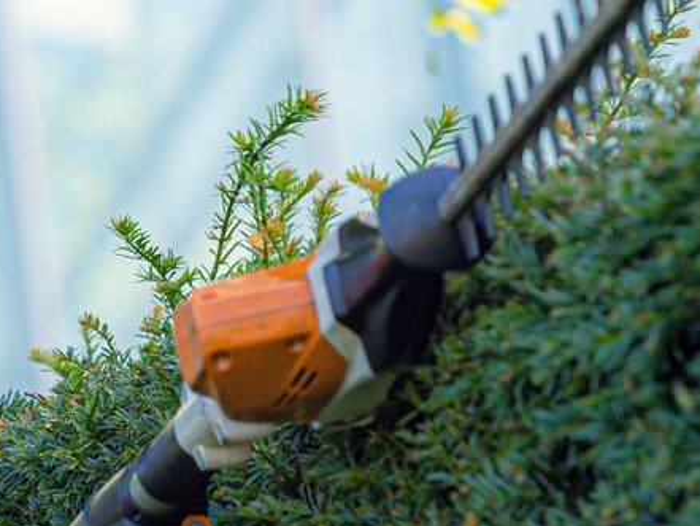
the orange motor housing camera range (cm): 106.3
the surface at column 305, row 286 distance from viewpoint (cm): 107.9
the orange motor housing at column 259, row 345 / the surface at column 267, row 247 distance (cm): 21.7
